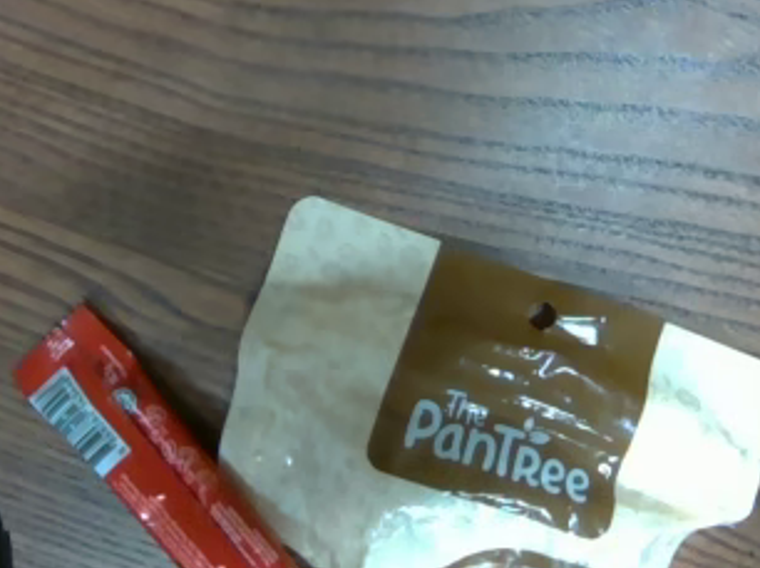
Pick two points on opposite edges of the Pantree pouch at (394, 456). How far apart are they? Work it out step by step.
Real span ≈ 13.4 cm
Edge pixels: (234, 401), (673, 552)
Span in the image = sqrt((673 - 234)^2 + (552 - 401)^2) = 464 px
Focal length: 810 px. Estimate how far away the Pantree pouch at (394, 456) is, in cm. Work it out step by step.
Distance from the camera = focal length * real span / span in the image = 810 * 13.4 / 464 = 23.4 cm
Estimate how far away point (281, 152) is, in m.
0.23
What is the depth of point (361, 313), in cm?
22.5
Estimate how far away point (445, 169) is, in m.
0.23
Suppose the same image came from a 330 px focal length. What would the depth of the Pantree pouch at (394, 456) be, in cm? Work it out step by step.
Distance from the camera = focal length * real span / span in the image = 330 * 13.4 / 464 = 9.5 cm
